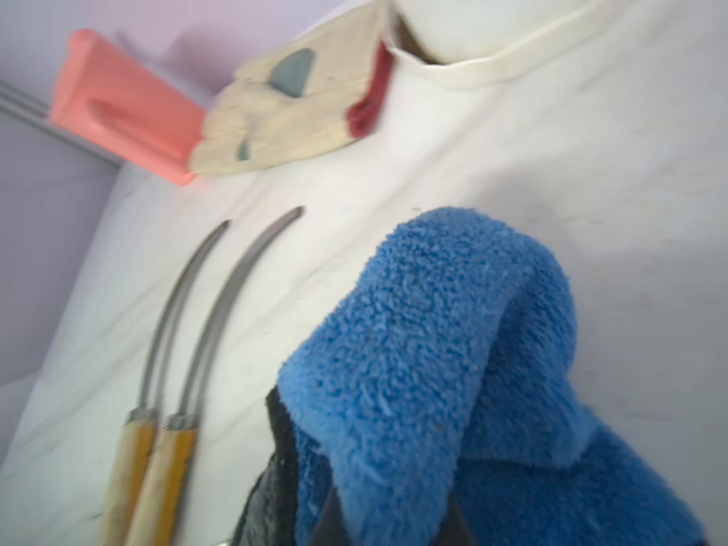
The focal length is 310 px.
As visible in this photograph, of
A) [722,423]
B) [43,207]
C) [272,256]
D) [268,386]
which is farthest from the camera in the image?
[43,207]

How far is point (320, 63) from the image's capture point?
0.259m

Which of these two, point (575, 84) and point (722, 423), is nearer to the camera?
point (722, 423)

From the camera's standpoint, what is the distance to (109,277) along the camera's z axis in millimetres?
460

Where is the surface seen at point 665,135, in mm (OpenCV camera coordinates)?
(115, -49, 107)

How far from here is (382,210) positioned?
0.183m

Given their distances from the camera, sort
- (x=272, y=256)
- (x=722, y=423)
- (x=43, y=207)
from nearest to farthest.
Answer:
(x=722, y=423), (x=272, y=256), (x=43, y=207)

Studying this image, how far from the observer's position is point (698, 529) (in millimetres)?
73

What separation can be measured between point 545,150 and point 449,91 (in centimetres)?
7.4

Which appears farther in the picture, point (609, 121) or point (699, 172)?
point (609, 121)

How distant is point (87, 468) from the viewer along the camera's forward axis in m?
0.317

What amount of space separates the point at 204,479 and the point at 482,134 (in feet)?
0.851

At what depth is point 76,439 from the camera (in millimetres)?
354

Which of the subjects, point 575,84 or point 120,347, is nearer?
point 575,84

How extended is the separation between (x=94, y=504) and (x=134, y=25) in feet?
1.587

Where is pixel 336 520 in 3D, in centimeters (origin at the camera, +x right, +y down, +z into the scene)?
(-0.5, 4.5, 6.2)

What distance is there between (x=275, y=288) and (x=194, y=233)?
168 millimetres

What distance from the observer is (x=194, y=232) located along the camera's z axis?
1.093 feet

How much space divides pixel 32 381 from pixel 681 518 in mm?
795

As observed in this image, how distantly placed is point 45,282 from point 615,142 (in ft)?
2.608

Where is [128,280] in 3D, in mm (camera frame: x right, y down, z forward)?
(-298, 8, 412)

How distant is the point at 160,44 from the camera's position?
0.407m

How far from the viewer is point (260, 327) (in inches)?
8.64
